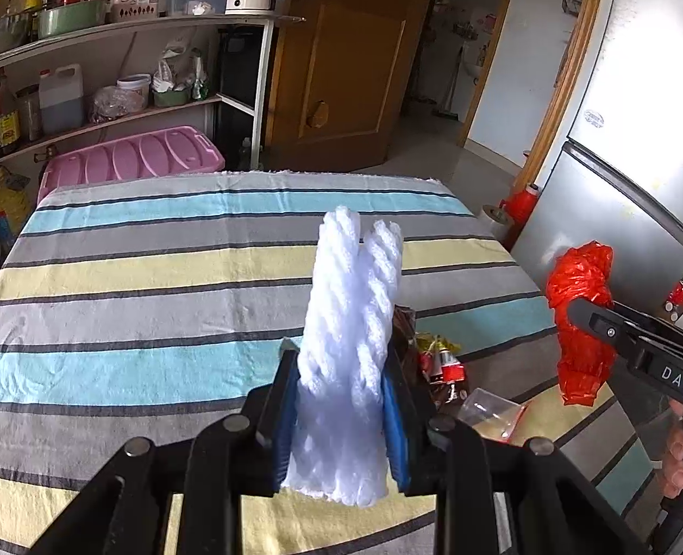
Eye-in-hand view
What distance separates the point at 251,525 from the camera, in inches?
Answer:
approximately 5.4 in
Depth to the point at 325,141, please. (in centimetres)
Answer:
approximately 137.7 cm
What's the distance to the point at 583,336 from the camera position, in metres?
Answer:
approximately 0.170 m
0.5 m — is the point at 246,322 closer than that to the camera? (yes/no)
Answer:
yes
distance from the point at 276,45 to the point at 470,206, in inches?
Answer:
approximately 48.3 in
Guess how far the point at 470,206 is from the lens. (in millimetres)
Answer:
approximately 1648 mm
